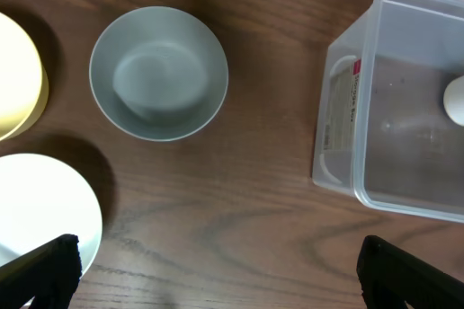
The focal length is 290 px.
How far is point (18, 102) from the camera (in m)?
0.28
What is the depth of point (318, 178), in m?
0.30
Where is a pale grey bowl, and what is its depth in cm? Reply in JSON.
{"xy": [160, 71], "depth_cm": 29.9}
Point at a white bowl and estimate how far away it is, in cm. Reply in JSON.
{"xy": [22, 201], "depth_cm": 27.1}
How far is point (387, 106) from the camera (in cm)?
33.8
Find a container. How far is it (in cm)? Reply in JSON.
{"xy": [397, 157], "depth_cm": 33.6}
